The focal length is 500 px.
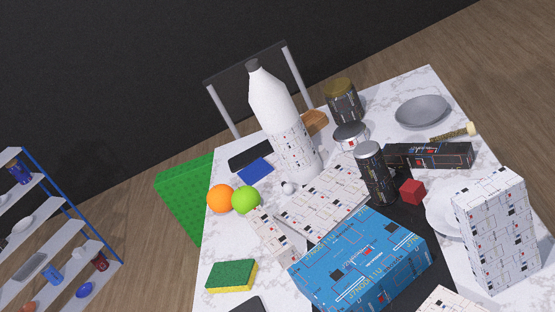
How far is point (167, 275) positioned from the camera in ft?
8.707

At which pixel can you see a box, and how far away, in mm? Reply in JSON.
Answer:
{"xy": [497, 230], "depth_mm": 689}

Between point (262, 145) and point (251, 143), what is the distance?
0.059 metres

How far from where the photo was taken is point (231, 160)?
138.1 cm

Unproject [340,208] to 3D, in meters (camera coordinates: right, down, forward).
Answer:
(0.131, 0.108, 1.031)

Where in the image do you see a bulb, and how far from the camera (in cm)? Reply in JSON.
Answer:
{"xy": [287, 188], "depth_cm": 114.3}

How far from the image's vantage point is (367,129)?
47.14 inches

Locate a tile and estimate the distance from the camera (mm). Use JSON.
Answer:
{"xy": [255, 171], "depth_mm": 1282}

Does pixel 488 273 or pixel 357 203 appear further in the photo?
pixel 357 203

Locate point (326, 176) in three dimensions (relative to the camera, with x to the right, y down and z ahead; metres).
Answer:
(0.112, 0.046, 1.138)

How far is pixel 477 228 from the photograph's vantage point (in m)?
0.676

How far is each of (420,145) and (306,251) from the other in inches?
12.71

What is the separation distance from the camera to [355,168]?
1.116 meters

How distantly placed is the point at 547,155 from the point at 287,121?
1.635 m

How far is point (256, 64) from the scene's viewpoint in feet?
3.387

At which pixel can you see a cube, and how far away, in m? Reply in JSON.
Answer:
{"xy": [412, 191], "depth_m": 0.949}

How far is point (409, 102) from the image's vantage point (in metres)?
1.213

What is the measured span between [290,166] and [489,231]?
532 millimetres

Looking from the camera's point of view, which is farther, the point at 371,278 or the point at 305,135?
the point at 305,135

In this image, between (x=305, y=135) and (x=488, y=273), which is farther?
(x=305, y=135)

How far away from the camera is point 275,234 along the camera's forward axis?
100.8 centimetres
